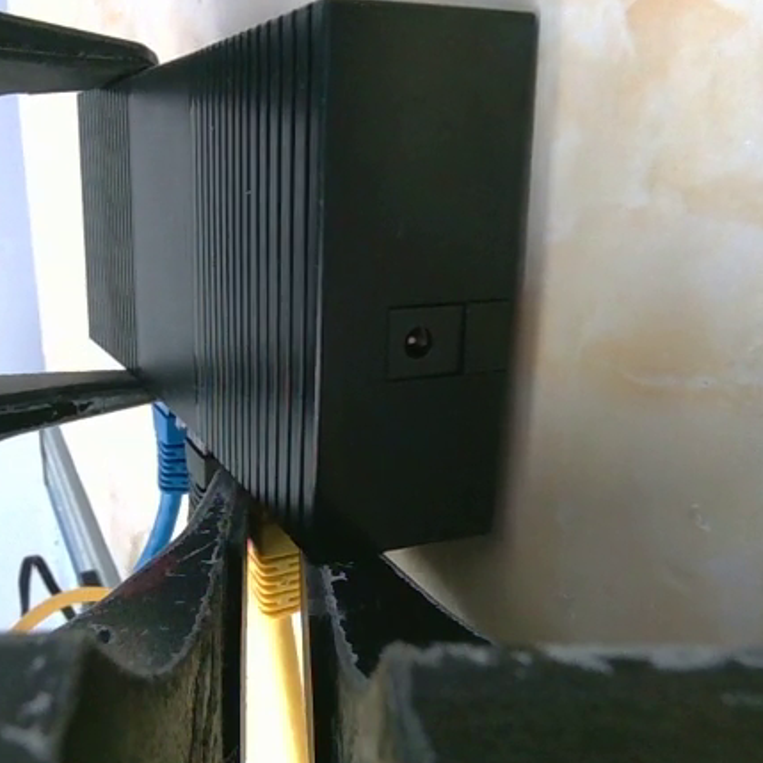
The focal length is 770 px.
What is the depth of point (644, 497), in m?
0.09
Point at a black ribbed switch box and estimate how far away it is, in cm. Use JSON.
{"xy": [308, 159], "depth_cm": 9.0}
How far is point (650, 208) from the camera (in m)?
0.08
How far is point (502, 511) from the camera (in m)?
0.11
